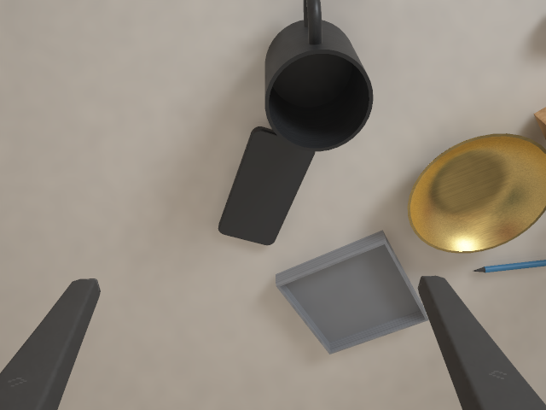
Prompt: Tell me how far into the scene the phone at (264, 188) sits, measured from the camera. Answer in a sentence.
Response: The depth at the phone at (264, 188) is 0.486 m.

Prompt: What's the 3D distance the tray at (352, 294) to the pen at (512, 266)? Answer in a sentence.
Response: The distance from the tray at (352, 294) to the pen at (512, 266) is 0.197 m.

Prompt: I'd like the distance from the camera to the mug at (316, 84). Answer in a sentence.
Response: Measured from the camera, the mug at (316, 84) is 0.425 m away.

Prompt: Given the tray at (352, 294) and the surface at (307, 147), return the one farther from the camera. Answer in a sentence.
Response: Between the surface at (307, 147) and the tray at (352, 294), the one that lies farther from the camera is the tray at (352, 294).

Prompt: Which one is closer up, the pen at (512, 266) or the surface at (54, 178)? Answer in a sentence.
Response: Of the pen at (512, 266) and the surface at (54, 178), the shallower in depth is the surface at (54, 178).

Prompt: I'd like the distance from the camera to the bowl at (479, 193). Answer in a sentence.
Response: In camera coordinates, the bowl at (479, 193) has a depth of 0.499 m.

